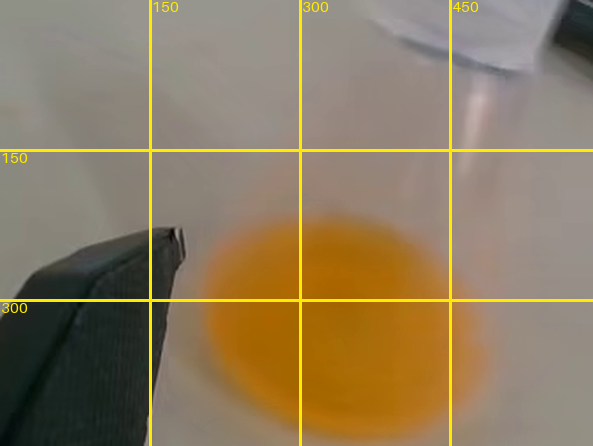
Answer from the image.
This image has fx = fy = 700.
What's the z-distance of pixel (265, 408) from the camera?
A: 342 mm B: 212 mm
B
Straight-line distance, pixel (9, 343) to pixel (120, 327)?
14 mm.
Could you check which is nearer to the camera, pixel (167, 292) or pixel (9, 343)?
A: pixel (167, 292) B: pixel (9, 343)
B
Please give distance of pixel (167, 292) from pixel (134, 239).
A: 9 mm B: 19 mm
A
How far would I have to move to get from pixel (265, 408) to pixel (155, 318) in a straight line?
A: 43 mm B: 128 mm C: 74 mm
B
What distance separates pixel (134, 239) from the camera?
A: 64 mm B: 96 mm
B
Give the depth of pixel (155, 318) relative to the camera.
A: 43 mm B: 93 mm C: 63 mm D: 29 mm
B
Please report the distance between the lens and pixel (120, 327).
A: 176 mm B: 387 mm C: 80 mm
C
